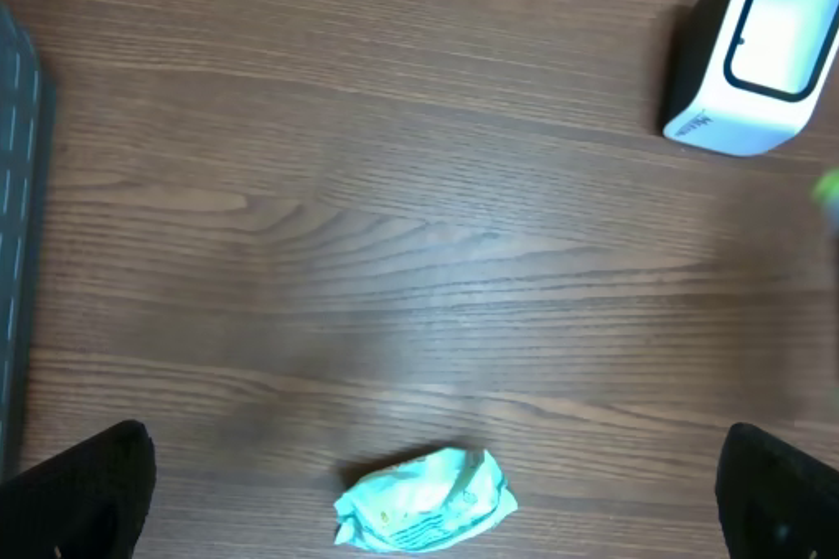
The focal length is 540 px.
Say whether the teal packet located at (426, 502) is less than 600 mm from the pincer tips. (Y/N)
Y.
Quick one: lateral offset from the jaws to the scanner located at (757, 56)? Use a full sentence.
I need to move sideways to line up with the scanner located at (757, 56), and the move is 230 mm to the right.
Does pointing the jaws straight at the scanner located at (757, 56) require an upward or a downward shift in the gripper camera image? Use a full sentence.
Per the wrist feed, pointing the jaws at the scanner located at (757, 56) needs a move up.
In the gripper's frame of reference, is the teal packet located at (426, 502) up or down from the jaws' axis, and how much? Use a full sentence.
For the arm to point straight at the teal packet located at (426, 502), its up/down shift in the tool frame is 220 mm down.
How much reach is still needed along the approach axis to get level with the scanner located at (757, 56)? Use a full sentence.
The axial distance from the jaws to the scanner located at (757, 56) is 326 mm.
